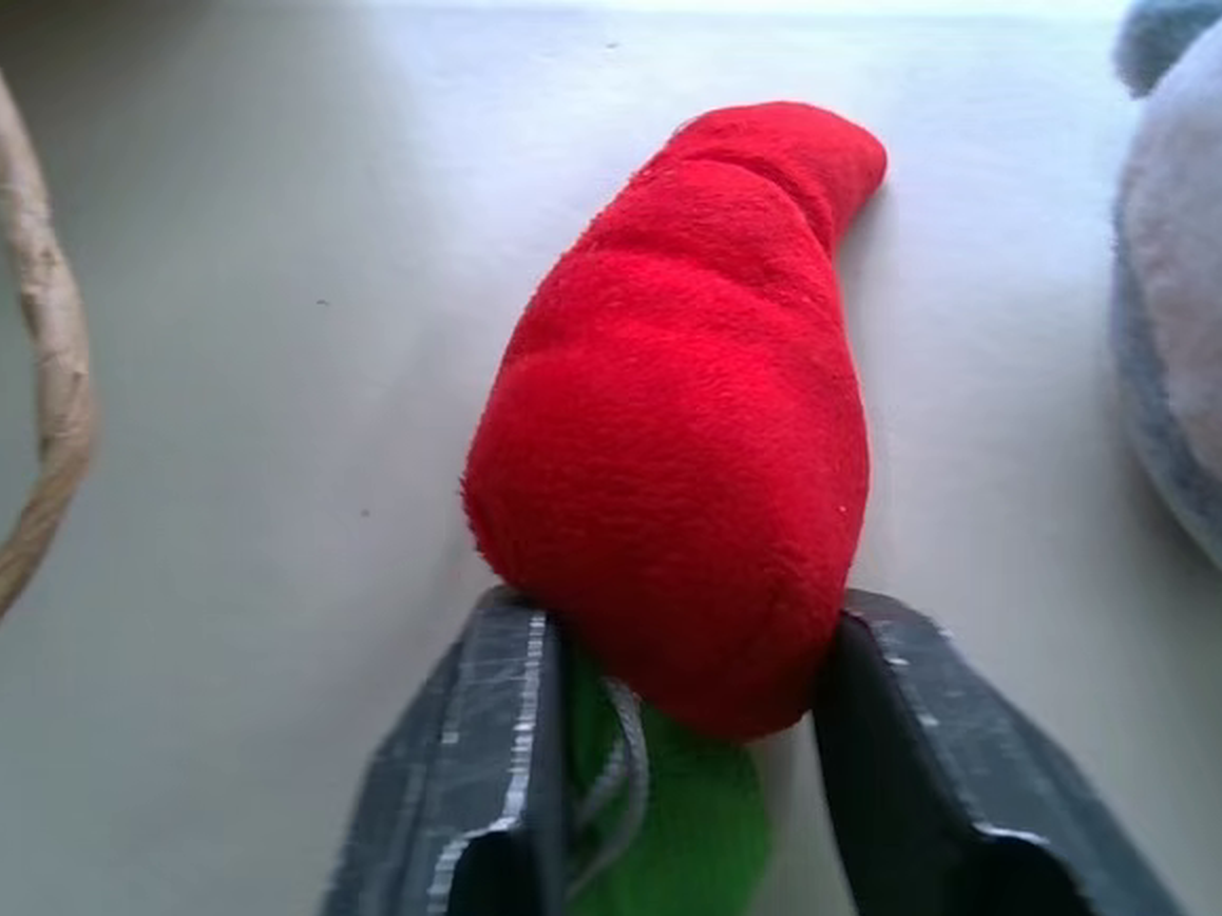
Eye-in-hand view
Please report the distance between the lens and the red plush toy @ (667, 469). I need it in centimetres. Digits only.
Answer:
7.9
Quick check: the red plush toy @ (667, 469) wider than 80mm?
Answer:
No
